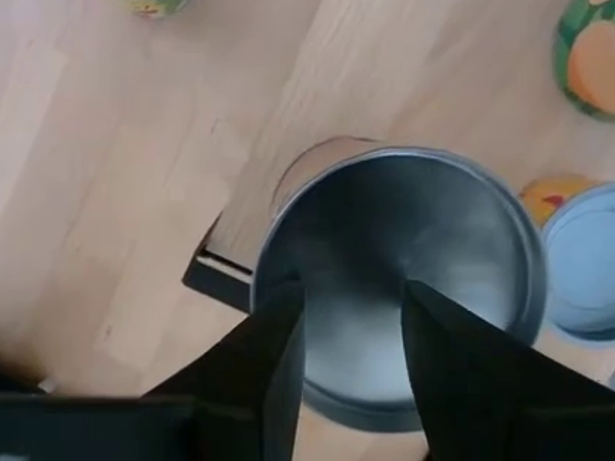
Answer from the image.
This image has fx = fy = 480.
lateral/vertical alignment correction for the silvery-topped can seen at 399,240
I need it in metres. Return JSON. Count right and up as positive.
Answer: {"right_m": 0.013, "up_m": 0.008}
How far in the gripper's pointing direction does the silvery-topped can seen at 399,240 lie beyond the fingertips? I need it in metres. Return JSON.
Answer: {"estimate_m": 0.014}
